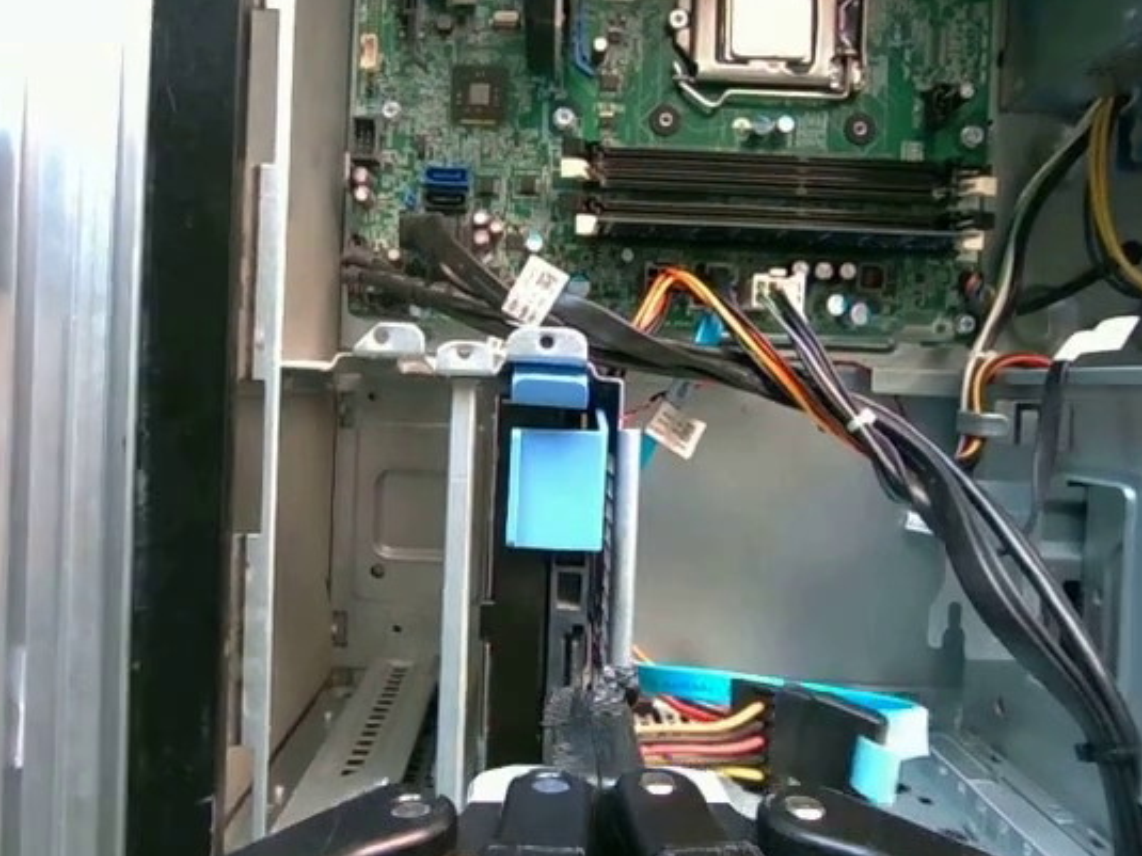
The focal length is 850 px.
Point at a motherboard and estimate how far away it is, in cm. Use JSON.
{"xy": [722, 75], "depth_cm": 31.7}
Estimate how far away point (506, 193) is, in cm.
32.1
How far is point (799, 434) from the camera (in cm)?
34.2
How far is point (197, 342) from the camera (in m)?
0.17
